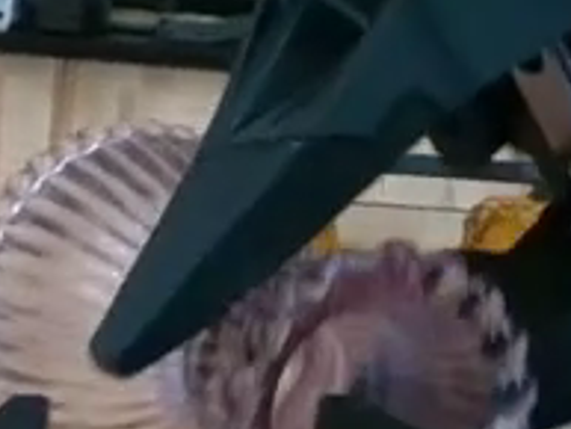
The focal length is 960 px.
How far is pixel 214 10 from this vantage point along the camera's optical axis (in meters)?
0.683

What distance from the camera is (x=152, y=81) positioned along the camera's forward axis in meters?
0.649

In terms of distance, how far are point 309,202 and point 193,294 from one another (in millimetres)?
19

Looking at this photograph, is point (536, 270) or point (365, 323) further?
point (536, 270)

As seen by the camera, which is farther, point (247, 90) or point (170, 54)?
point (170, 54)

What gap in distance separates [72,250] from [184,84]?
0.521 m

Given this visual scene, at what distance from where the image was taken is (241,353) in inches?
5.08

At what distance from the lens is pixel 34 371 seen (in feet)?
0.447

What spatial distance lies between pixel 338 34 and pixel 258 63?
13 millimetres

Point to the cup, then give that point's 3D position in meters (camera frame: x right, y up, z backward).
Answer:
(421, 344), at (0.017, -0.017, -0.132)

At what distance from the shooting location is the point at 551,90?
164 mm

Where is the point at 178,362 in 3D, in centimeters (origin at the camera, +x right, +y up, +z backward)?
(-1.5, -2.1, -13.4)

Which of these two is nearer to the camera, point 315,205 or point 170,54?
point 315,205

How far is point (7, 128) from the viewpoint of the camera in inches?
23.46

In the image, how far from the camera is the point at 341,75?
0.126 m

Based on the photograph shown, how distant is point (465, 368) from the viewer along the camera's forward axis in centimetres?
13.3

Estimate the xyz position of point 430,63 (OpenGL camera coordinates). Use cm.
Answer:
(1.8, 1.9, -12.9)
